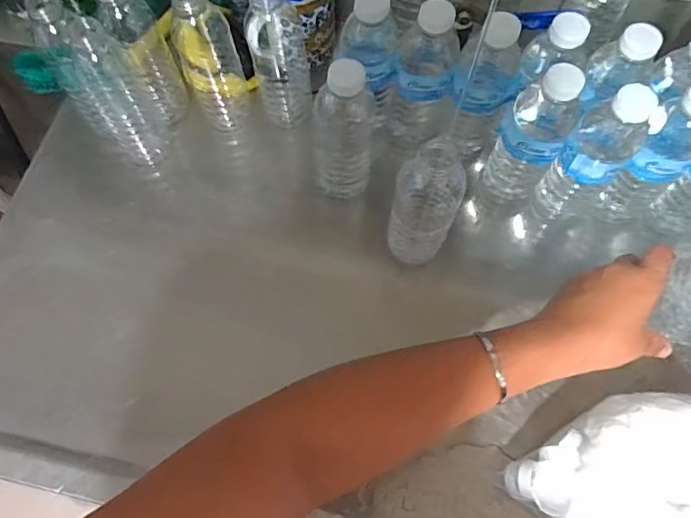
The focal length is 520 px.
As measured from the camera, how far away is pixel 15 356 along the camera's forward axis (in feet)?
1.73

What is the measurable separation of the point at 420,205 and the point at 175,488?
30.8cm

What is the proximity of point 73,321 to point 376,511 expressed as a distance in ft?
1.21

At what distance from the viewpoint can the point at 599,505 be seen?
0.40m

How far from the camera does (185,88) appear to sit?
0.61 meters

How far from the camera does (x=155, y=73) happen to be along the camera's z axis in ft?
1.91

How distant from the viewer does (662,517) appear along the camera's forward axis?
0.40 m

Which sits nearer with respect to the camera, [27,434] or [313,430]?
[313,430]

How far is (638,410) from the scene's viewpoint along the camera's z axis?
417 mm

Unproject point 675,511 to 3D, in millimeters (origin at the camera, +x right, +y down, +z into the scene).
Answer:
(247, 189, 393)

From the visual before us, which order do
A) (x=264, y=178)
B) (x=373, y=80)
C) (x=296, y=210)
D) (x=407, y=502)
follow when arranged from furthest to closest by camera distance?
1. (x=264, y=178)
2. (x=296, y=210)
3. (x=373, y=80)
4. (x=407, y=502)

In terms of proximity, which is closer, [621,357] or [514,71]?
[621,357]

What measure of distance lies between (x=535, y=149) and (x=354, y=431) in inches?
12.10

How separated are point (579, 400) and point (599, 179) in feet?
0.69

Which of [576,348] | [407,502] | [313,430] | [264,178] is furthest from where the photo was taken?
[264,178]

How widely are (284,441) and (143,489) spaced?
0.08m

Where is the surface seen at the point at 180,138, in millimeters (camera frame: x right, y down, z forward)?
(-198, -145, 615)

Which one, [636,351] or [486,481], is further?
[486,481]

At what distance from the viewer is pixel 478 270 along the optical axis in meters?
0.62

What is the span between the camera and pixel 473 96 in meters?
0.50

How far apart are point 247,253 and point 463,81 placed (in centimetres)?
27.9

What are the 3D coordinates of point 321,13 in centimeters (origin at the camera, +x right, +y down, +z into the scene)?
(-2.7, -28.0, 58.3)

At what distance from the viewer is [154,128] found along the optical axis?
1.987 ft
